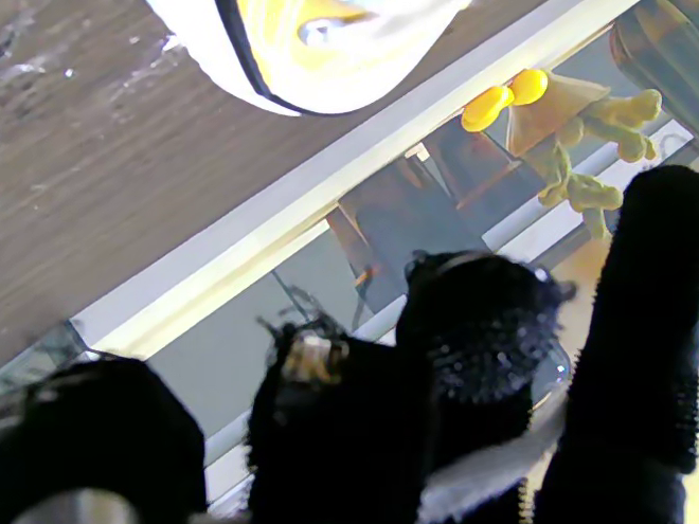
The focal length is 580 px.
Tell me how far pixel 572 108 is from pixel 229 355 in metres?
0.369

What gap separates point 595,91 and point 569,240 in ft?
0.448

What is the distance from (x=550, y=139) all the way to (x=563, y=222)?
75 millimetres

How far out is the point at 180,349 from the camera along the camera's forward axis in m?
0.484

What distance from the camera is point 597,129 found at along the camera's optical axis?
0.513m

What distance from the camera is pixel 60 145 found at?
0.186 metres

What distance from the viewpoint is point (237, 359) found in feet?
1.596

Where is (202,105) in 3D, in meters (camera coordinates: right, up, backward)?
(-0.059, 0.063, -0.233)

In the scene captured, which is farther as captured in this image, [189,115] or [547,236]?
[547,236]

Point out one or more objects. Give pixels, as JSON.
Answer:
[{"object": "lace strand", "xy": [485, 473]}]

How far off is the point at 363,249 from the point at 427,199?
0.230 feet

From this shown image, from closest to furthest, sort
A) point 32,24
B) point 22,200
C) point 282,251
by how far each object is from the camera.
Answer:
point 32,24, point 22,200, point 282,251

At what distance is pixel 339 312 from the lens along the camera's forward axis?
0.493 meters

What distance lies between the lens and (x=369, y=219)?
0.494 meters

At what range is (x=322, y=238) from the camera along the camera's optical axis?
0.494 metres

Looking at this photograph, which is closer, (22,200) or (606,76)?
(22,200)

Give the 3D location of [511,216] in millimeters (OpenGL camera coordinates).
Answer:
(142, 40, -505)

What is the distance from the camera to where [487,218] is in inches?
19.83
